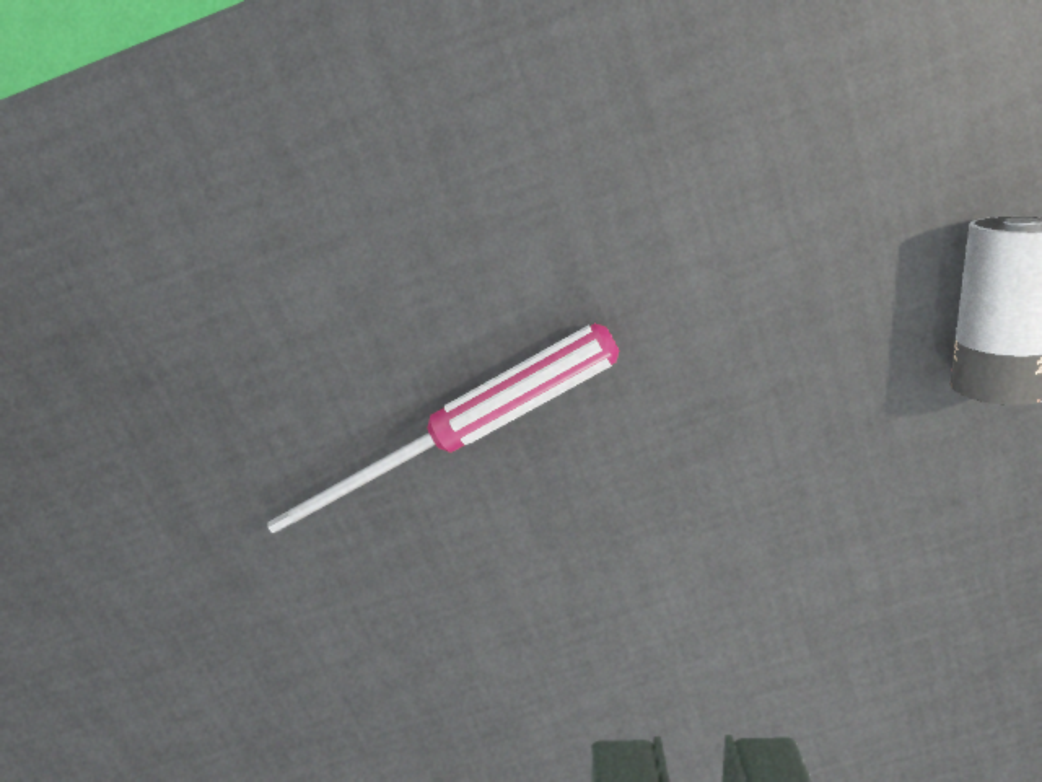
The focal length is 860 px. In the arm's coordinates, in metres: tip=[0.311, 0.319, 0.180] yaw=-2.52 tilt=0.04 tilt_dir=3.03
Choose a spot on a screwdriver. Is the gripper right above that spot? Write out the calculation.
Screwdriver: at (485, 408)
Going straight down, the gripper lands at: (569, 327)
Offset right in the picture ~ -0.032 m
Offset up in the picture ~ -0.024 m
Picture right, in the arm's axes = (cos(yaw), sin(yaw)) = (cos(-2.52), sin(-2.52)) = (-0.813, -0.582)
Picture up, in the arm's axes = (-sin(yaw), cos(yaw)) = (0.582, -0.813)
Move = offset right * picture right + offset up * picture up = -0.032 * (-0.813, -0.582) + (-0.024) * (0.582, -0.813) = (0.012, 0.038) m
Target = tip + move = (0.311, 0.319) + (0.012, 0.038) = (0.323, 0.357) m
Distance to move = sqrt(0.012**2 + 0.038**2) = 0.040 m
Lined up (within 0.02 m)? 0.040 >= 0.02, so no
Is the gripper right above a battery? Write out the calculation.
Battery: at (1000, 313)
Going straight down, the gripper lands at: (569, 327)
Offset right in the picture ~ 0.145 m
Offset up in the picture ~ 0.009 m
Picture right, in the arm's axes = (cos(yaw), sin(yaw)) = (cos(-2.52), sin(-2.52)) = (-0.813, -0.582)
Picture up, in the arm's axes = (-sin(yaw), cos(yaw)) = (0.582, -0.813)
Move = offset right * picture right + offset up * picture up = 0.145 * (-0.813, -0.582) + 0.009 * (0.582, -0.813) = (-0.113, -0.092) m
Target = tip + move = (0.311, 0.319) + (-0.113, -0.092) = (0.198, 0.227) m
Distance to move = sqrt((-0.113)**2 + (-0.092)**2) = 0.146 m
Lined up (within 0.02 m)? 0.146 >= 0.02, so no
